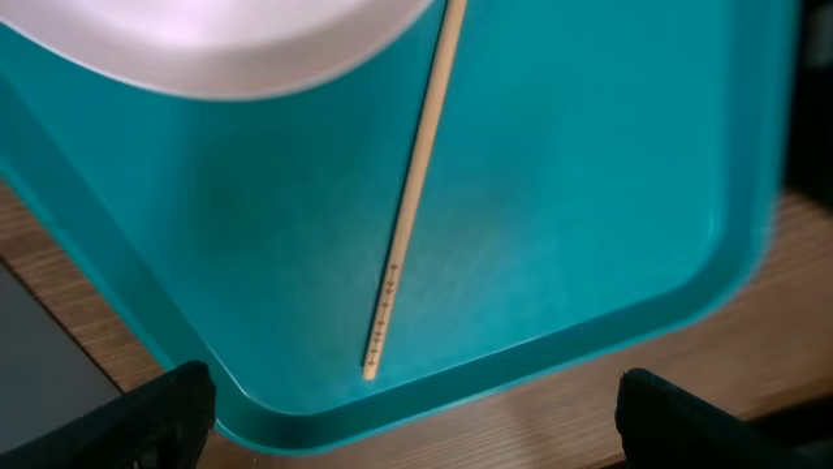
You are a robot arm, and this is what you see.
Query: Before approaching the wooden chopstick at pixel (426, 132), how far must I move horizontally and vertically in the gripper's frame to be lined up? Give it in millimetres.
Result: Right 4 millimetres, then up 33 millimetres
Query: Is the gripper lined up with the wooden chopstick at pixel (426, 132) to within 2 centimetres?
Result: No
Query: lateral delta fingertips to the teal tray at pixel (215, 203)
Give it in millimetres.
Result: Left 87 millimetres
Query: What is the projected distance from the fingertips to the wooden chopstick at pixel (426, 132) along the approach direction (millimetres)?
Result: 106 millimetres
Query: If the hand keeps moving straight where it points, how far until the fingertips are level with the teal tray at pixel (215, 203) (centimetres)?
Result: 9.9 centimetres
